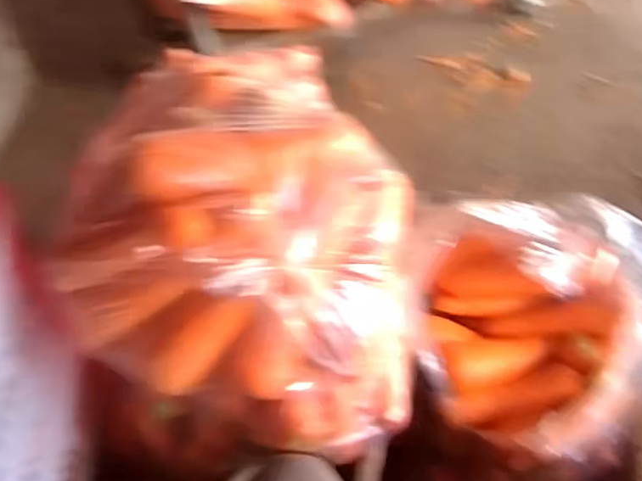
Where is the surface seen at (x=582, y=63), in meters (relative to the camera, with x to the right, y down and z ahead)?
(0.652, -0.442, 1.544)

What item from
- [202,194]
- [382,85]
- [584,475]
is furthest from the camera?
[382,85]

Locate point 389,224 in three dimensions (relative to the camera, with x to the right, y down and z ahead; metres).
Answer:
(0.059, -0.014, 0.543)

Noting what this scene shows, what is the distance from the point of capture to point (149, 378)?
1.619 ft

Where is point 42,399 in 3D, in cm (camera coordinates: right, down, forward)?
(-24.3, 13.9, 56.4)

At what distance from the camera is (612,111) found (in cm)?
147.8

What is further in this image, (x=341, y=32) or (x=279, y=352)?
(x=341, y=32)

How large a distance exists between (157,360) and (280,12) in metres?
0.882

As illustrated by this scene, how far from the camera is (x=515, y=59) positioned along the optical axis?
1.614 meters

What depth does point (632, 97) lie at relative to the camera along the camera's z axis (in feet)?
4.781

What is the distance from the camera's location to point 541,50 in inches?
63.57

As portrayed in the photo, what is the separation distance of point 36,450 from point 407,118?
43.38 inches

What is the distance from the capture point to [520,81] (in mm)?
1476

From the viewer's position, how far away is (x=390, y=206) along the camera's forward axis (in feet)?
1.793

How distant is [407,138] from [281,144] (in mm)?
981

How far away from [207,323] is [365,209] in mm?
158

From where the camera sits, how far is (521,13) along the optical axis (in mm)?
1693

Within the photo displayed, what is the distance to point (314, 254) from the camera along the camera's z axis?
1.640 ft

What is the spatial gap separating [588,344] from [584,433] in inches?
4.03

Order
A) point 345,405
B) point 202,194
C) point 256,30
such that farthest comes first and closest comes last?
point 256,30 > point 345,405 > point 202,194

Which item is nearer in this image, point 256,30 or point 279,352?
point 279,352

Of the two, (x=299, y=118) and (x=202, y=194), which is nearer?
(x=202, y=194)

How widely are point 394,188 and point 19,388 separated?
352mm
